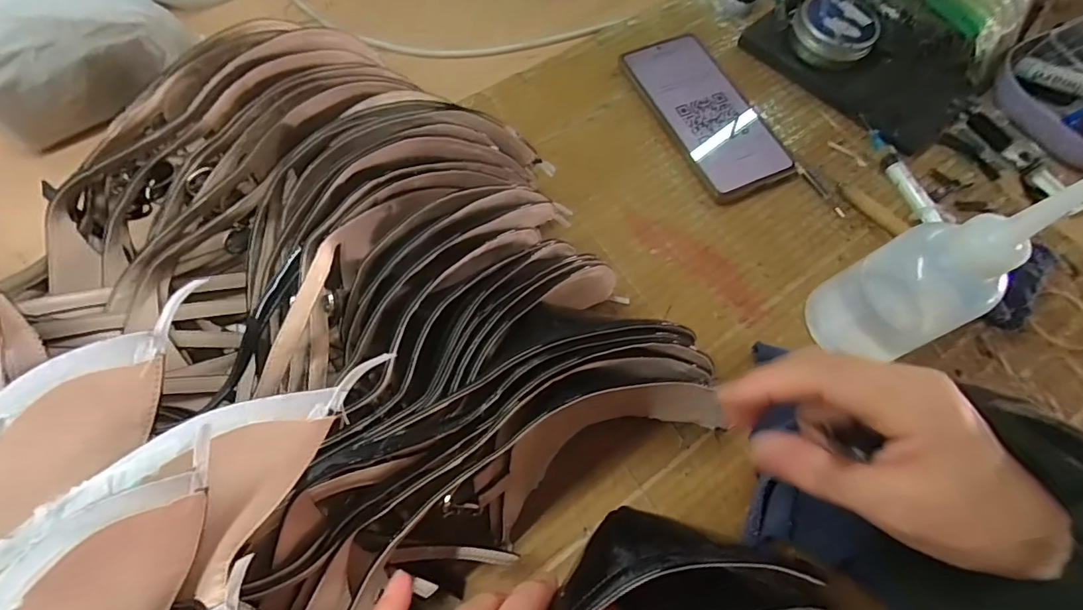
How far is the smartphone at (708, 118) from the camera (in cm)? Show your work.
Edge pixels: (651, 44), (760, 187)
Actual span across the view ≈ 14.7 cm
Apparent span = sqrt((760 - 651)^2 + (187 - 44)^2) = 180 px
Focal length ≈ 490 px
Depth = focal length * actual span / apparent span = 490 * 14.7 / 180 = 40.0 cm
